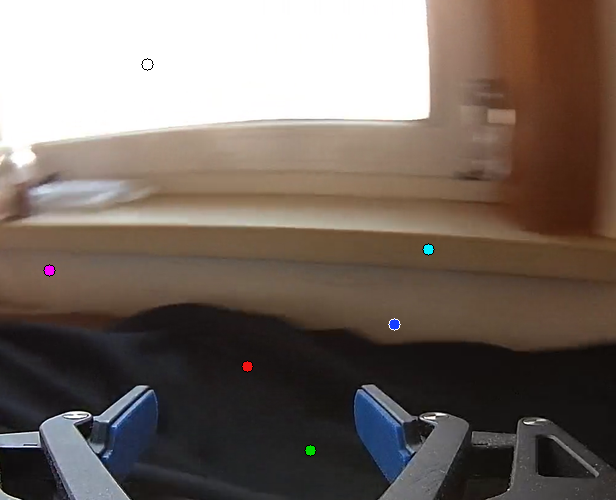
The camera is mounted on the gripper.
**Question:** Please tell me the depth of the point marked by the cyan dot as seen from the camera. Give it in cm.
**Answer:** 35.5

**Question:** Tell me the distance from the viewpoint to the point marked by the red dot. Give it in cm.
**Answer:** 31.1

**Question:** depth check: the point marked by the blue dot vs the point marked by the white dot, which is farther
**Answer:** point marked by the white dot

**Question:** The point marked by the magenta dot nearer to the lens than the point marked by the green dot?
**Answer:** Nope

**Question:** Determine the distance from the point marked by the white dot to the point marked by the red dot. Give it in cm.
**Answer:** 40.7

